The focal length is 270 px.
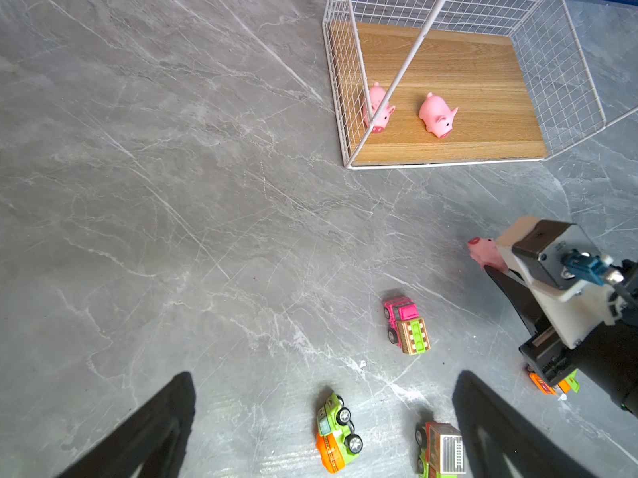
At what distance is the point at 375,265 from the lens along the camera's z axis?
0.983 feet

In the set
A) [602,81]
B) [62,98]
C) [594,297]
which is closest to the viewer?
[594,297]

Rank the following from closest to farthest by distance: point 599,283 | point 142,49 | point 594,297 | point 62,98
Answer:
point 599,283
point 594,297
point 62,98
point 142,49

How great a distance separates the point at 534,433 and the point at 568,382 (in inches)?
12.33

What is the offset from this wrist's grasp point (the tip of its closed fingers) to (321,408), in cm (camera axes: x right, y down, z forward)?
(0.1, 10.3, 16.5)

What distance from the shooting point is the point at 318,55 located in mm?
343

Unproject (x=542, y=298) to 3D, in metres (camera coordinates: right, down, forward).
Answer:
(0.169, 0.042, 0.199)

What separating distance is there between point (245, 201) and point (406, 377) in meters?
0.243

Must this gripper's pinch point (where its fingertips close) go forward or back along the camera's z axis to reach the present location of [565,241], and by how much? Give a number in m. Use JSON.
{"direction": "forward", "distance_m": 0.075}

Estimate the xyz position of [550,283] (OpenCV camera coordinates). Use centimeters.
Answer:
(15.9, 2.8, 18.0)

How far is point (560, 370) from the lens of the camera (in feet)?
0.724

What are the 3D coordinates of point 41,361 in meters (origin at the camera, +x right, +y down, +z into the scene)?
(-0.229, 0.095, 0.231)

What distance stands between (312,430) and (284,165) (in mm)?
253

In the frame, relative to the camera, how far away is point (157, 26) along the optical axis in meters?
0.311

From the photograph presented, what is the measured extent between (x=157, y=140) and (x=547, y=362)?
1.336ft

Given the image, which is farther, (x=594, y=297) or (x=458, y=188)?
(x=458, y=188)

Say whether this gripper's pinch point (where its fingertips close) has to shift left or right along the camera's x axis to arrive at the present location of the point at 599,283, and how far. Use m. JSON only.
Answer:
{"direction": "right", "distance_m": 0.177}

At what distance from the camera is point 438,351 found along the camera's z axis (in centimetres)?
29.3

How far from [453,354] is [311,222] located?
0.208 metres

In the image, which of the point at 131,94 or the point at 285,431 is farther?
the point at 131,94

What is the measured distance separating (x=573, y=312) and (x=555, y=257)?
61 mm

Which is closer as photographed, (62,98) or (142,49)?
(62,98)

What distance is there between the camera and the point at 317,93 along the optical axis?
33.1cm

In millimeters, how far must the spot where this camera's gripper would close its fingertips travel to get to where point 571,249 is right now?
184

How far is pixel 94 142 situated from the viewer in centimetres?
27.3

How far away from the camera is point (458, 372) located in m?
0.293

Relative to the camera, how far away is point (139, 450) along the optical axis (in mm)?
68
